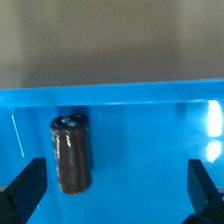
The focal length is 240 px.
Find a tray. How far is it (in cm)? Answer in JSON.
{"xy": [180, 147], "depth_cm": 19.2}
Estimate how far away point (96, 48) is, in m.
0.18
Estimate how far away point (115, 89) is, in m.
0.15
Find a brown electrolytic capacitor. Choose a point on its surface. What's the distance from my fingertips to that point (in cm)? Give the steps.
Where the fingertips would meet: at (117, 171), depth ≈ 16.4 cm
Brown electrolytic capacitor: at (71, 152), depth ≈ 18.4 cm
Ahead = object depth - fingertip depth = 18.4 - 16.4 = 2.0 cm
Right of the fingertips ≈ -3.6 cm
Down from the fingertips ≈ -0.7 cm
Total distance = √(ahead² + right² + down²) = √(2.0² + (-3.6)² + (-0.7)²) = 4.2 cm
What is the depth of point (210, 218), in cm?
8.6
